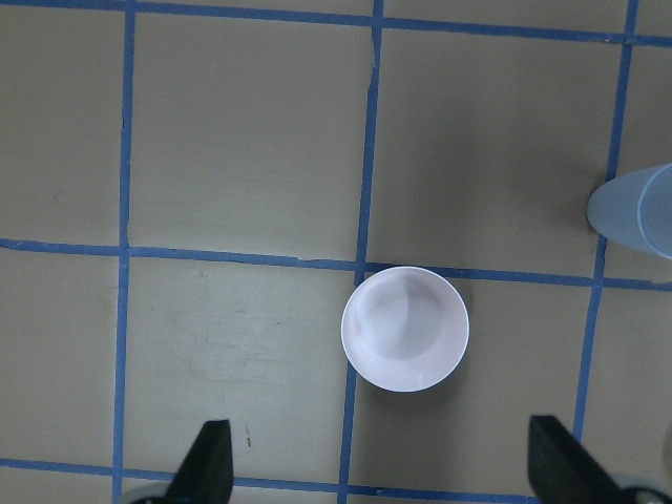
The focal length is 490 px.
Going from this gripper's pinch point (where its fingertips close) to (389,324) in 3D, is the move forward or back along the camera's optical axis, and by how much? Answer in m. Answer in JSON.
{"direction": "forward", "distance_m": 0.333}

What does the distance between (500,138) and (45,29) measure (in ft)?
1.49

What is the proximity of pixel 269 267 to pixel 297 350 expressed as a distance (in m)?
0.09

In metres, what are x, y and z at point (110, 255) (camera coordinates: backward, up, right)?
(-0.491, -0.002, -0.230)

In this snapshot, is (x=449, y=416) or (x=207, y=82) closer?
(x=207, y=82)

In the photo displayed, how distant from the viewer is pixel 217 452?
0.13 metres

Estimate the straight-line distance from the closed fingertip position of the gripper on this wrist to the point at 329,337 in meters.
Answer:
0.34

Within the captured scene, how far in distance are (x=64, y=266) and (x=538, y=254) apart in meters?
0.48

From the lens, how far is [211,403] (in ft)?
1.66

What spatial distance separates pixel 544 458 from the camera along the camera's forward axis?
0.440 ft

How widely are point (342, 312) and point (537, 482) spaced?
1.178 ft

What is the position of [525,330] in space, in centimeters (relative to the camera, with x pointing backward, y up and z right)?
(-49.4, -7.7, 18.9)

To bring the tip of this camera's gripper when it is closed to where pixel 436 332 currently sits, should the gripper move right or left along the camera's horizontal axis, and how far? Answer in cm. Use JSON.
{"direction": "right", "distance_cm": 8.5}

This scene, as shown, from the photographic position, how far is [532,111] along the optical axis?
0.47m

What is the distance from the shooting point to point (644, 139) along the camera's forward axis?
0.47 meters

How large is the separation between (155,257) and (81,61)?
0.666ft

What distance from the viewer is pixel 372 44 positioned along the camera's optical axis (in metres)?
0.47

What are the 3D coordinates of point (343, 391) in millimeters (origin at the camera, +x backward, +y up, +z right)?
(-503, -142, 5)

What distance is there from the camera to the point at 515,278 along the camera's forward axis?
1.605 ft

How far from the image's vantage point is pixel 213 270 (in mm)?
492

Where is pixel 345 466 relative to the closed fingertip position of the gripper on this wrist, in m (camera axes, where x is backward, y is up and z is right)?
(-0.351, -0.166, -0.005)

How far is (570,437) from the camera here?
0.13 m

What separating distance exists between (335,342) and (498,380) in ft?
0.56

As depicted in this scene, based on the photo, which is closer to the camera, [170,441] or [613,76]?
[613,76]
